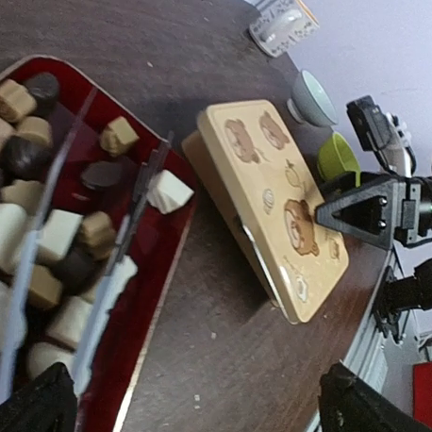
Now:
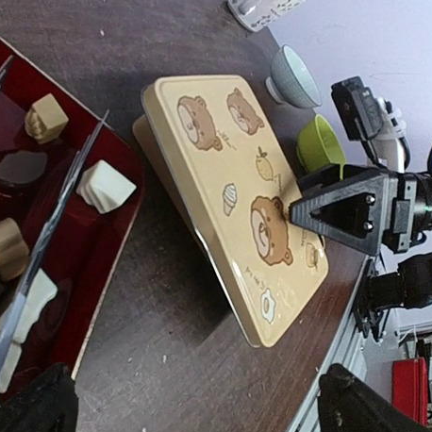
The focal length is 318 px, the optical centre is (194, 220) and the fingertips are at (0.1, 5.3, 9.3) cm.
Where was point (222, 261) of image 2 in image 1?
[265, 250]
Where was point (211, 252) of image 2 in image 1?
[257, 243]
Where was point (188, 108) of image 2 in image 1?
[232, 129]
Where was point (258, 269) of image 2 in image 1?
[293, 257]
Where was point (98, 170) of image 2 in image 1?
[163, 177]
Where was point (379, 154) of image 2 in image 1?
[389, 161]
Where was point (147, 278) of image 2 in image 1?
[199, 268]
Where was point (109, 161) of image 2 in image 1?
[172, 171]
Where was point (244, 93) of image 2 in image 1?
[272, 115]
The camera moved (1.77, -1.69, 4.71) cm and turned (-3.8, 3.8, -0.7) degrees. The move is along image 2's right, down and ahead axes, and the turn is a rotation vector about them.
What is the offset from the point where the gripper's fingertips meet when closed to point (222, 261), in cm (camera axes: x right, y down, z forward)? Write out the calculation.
Same point in image 1: (265, 250)
Lens distortion: small
Without the rotation = (265, 250) rotated by (3.8, -3.8, 0.7) degrees = (243, 229)
Parallax in y = 229 - 261 = -32 px
Pixels from centre = 229 - 220 = 9 px
Depth = (focal length · move down - pixels from centre · move ahead) / parallax = (318 · (-1.69) - 9 · 4.71) / (-32) = (-537.42 - 42.39) / (-32) = -579.81 / (-32) = 18.1 cm
Right of the camera = (x - centre x) · depth / focal length = (222 - 194) · 18.1 / 318 = 1.6 cm
Down from the camera = (y - centre y) · depth / focal length = (261 - 220) · 18.1 / 318 = 2.3 cm
Offset = (right, down, depth) - fingertips = (1.6, 2.3, 18.1) - (0.1, 5.3, 9.3) = (1.5, -3.0, 8.8) cm
If I closed now, would that point be between the fingertips? no
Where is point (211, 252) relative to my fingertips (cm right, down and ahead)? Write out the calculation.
Same point in image 1: (257, 243)
Lens distortion: small
Without the rotation = (257, 243) rotated by (3.8, -3.8, 0.7) degrees = (235, 222)
Parallax in y = 222 - 252 = -30 px
Pixels from centre = 222 - 220 = 2 px
Depth = (focal length · move down - pixels from centre · move ahead) / parallax = (318 · (-1.69) - 2 · 4.71) / (-30) = (-537.42 - 9.42) / (-30) = -546.84 / (-30) = 18.2 cm
Right of the camera = (x - centre x) · depth / focal length = (211 - 194) · 18.2 / 318 = 1.0 cm
Down from the camera = (y - centre y) · depth / focal length = (252 - 220) · 18.2 / 318 = 1.8 cm
Offset = (right, down, depth) - fingertips = (1.0, 1.8, 18.2) - (0.1, 5.3, 9.3) = (0.9, -3.5, 8.9) cm
If I closed now, would that point be between the fingertips? no
